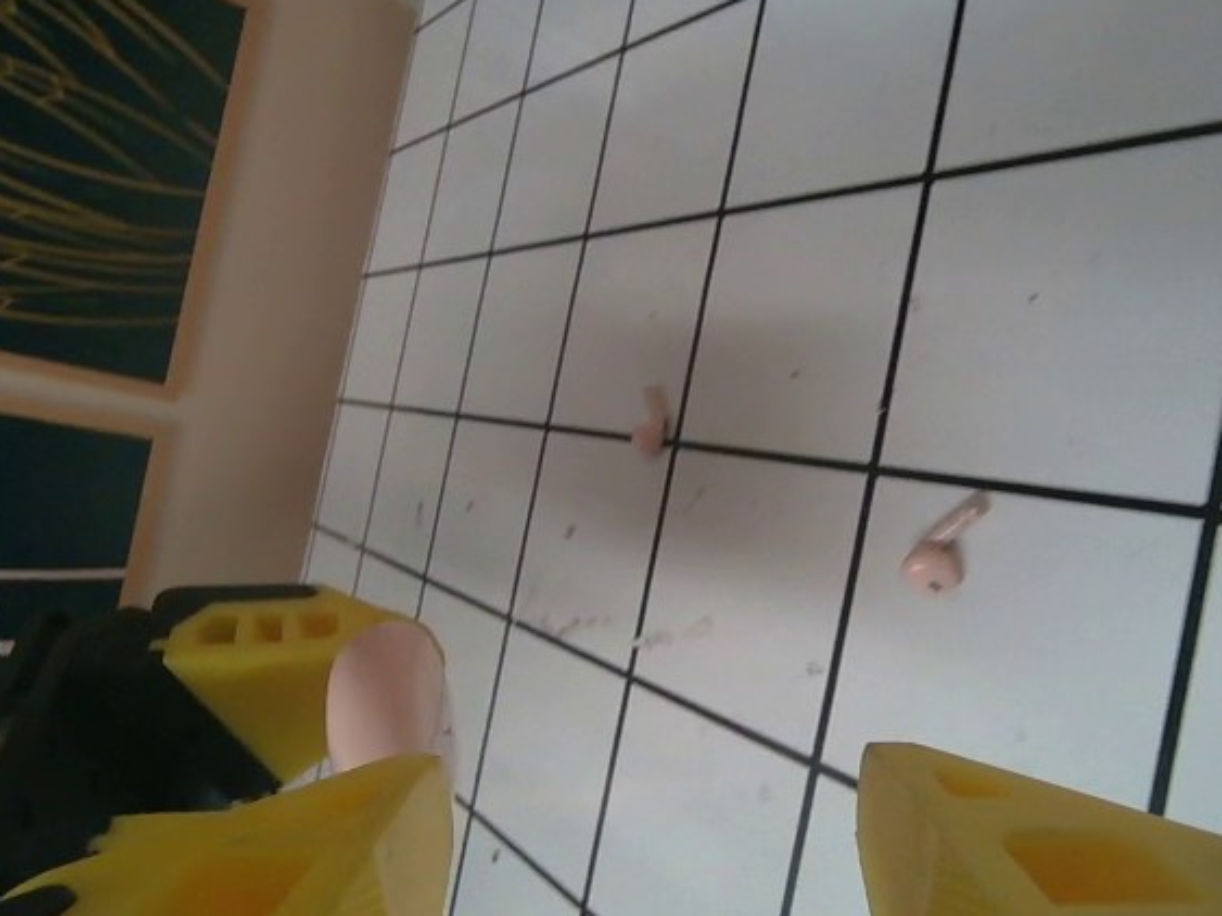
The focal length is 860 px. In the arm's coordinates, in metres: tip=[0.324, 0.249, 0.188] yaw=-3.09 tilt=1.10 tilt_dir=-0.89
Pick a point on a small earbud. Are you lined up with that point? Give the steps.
Small earbud: at (932, 565)
Going straight down, the gripper lands at: (1208, 776)
Gap right in the image ≈ -0.058 m
Gap up in the image ≈ 0.061 m
Image right, in the arm's axes = (cos(yaw), sin(yaw)) = (cos(-3.09), sin(-3.09)) = (-0.999, -0.052)
Image up, in the arm's axes = (-sin(yaw), cos(yaw)) = (0.052, -0.999)
Move = gap right × image right + gap up × image up = -0.058 × (-0.999, -0.052) + 0.061 × (0.052, -0.999) = (0.061, -0.058) m
Target = tip + move = (0.324, 0.249) + (0.061, -0.058) = (0.385, 0.191) m
Length of the move = √(0.061² + (-0.058)²) = 0.084 m
Lined up (within 0.02 m)? 0.084 ≥ 0.02, so no
